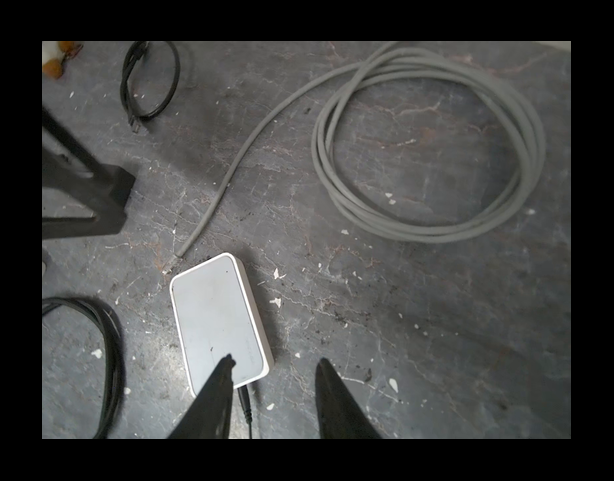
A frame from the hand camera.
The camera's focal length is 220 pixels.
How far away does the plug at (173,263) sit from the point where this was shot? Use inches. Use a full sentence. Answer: The distance between the camera and the plug at (173,263) comes out to 8.7 in.
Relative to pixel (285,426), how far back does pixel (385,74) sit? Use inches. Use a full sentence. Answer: The offset in depth of pixel (385,74) relative to pixel (285,426) is 2.9 in.
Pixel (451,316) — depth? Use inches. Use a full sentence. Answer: The photo places pixel (451,316) at a depth of 7.8 in.
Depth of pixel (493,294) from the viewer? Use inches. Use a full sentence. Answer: The estimated depth of pixel (493,294) from the camera is 7.9 in.
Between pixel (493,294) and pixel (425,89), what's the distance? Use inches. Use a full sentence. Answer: Measured point to point, pixel (493,294) and pixel (425,89) are 7.8 in apart.
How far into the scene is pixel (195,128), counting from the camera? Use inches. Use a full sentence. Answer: From the lens, pixel (195,128) is about 10.5 in away.
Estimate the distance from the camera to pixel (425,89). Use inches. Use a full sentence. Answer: The distance between the lens and pixel (425,89) is 10.1 in.
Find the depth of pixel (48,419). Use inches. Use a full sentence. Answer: The estimated depth of pixel (48,419) from the camera is 7.5 in.
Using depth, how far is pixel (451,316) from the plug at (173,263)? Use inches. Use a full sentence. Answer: The plug at (173,263) lies at a distance from pixel (451,316) of about 10.3 in.
